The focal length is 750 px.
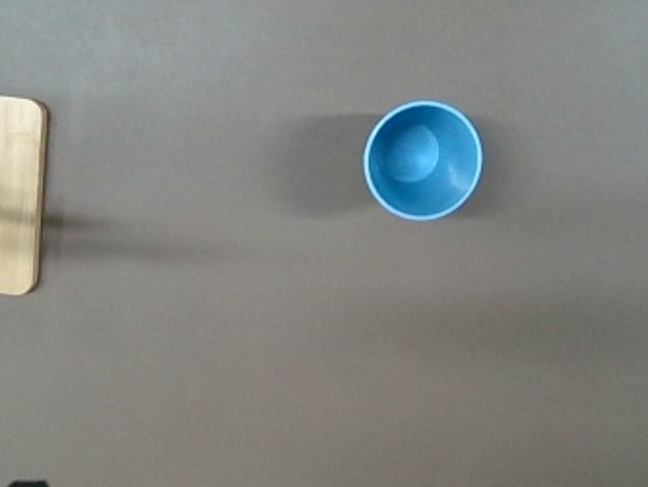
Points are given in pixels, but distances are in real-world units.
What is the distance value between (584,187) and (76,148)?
0.41 m

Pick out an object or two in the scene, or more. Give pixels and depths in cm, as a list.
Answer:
- cup (425,160): 60.5 cm

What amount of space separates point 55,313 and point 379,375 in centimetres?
27.9

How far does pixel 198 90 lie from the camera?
0.60 m

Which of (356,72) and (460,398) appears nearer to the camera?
(356,72)

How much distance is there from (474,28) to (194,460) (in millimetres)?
431

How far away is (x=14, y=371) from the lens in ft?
2.10

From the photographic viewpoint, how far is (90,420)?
2.126ft

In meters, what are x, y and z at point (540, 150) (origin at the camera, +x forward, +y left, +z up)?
(0.607, -0.174, 0.075)

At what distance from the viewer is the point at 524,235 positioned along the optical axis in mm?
619

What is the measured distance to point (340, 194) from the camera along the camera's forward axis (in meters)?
0.61

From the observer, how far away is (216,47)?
594 millimetres

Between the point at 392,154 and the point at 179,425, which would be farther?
the point at 179,425

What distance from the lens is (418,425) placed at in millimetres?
647

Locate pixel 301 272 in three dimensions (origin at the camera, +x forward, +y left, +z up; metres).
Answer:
(0.625, 0.019, -0.024)

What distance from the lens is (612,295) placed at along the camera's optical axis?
627mm

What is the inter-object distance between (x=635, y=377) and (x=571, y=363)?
0.06 m
